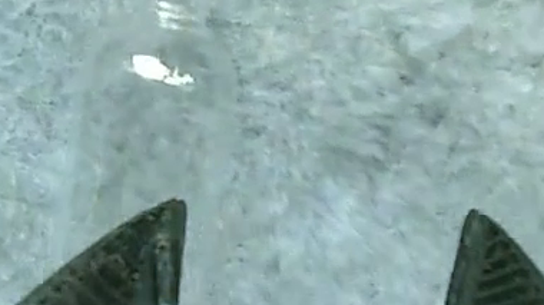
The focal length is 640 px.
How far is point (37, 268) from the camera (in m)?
0.21
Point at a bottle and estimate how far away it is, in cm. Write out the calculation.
Location: (158, 103)
Edge pixels: (76, 166), (230, 181)
Apparent size = sqrt((230 - 76)^2 + (181 - 166)^2) = 155 px
True size: about 4.9 cm
Depth = focal length * true size / apparent size = 640 * 4.9 / 155 = 20.2 cm
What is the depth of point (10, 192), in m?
0.20
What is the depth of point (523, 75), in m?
0.17
